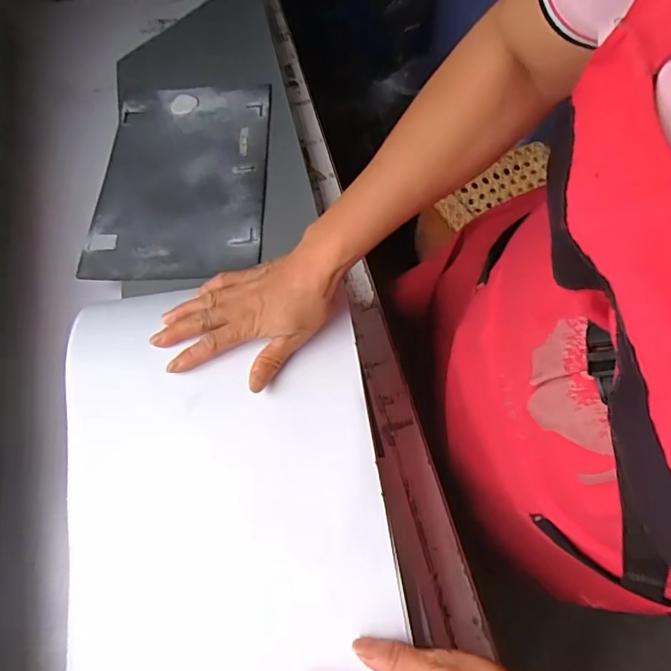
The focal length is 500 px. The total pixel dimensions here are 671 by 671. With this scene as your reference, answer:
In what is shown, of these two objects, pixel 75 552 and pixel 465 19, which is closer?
pixel 75 552

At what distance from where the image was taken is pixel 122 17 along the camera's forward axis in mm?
886

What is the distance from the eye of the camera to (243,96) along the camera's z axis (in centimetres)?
73.7

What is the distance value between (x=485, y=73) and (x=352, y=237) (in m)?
0.149

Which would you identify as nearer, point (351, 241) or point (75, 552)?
point (351, 241)

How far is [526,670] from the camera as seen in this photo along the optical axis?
1014mm

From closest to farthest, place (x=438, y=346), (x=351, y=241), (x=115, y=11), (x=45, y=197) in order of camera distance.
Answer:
(x=351, y=241), (x=438, y=346), (x=45, y=197), (x=115, y=11)

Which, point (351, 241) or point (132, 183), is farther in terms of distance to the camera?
point (132, 183)

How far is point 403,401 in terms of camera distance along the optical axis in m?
0.561

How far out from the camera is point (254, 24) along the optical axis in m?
0.871

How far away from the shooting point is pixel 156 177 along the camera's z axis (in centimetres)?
67.6

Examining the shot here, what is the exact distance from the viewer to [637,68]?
20.2cm

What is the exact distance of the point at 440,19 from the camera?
1.180 m

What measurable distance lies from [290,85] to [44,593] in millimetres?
831

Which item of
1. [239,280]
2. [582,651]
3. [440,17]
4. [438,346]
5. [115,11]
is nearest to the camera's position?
[239,280]

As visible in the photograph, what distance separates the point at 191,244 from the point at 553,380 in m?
0.466

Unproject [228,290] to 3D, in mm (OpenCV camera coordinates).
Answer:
(-97, -40, 450)

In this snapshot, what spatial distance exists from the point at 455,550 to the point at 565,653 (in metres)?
0.777

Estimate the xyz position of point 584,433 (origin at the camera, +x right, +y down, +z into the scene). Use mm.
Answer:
(148, 58, 295)

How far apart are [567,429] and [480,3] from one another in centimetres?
120.9

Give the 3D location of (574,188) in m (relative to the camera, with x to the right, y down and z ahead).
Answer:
(0.108, -0.066, 0.224)

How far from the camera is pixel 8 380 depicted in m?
0.755

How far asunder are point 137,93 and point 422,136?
0.580 metres
